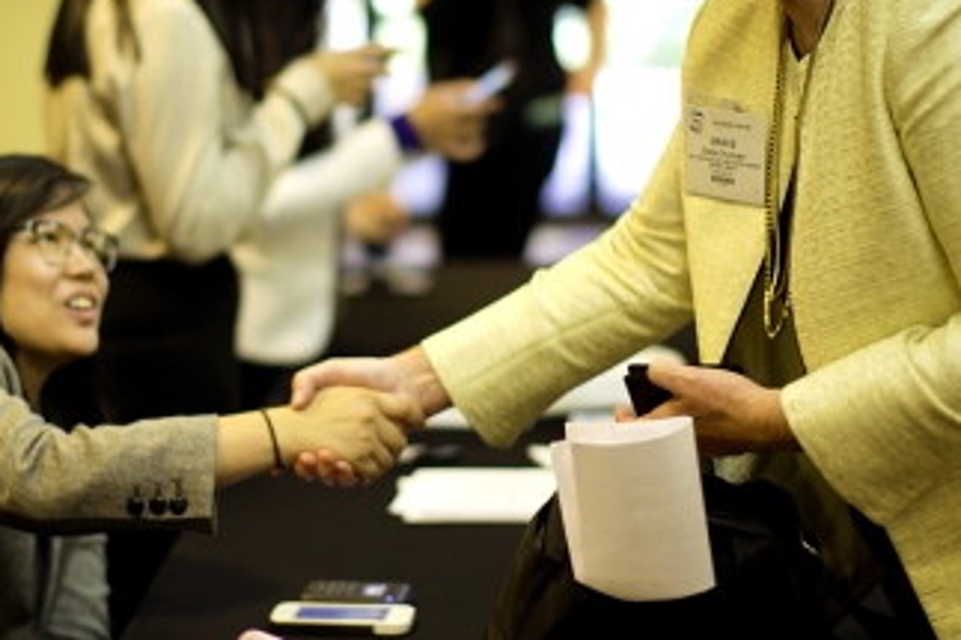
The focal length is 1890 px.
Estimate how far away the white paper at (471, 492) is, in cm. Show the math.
Opposite edges: (394, 496), (552, 495)
Actual size parallel to the image plane ~ 22.1 cm
Size in pixels = sqrt((552 - 394)**2 + (496 - 495)**2) = 158 px
Depth = focal length * actual size / size in pixels = 1890 * 22.1 / 158 = 264.4 cm
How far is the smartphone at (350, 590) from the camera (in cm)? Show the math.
Opposite edges: (303, 589), (413, 593)
Actual size parallel to the image plane ~ 12.4 cm
Size in pixels = sqrt((413 - 303)**2 + (593 - 589)**2) = 110 px
Depth = focal length * actual size / size in pixels = 1890 * 12.4 / 110 = 213.1 cm
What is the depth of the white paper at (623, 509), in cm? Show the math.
Opposite edges: (633, 420), (633, 602)
Actual size parallel to the image plane ~ 15.0 cm
Size in pixels = 602 - 420 = 182 px
Depth = focal length * actual size / size in pixels = 1890 * 15.0 / 182 = 155.8 cm
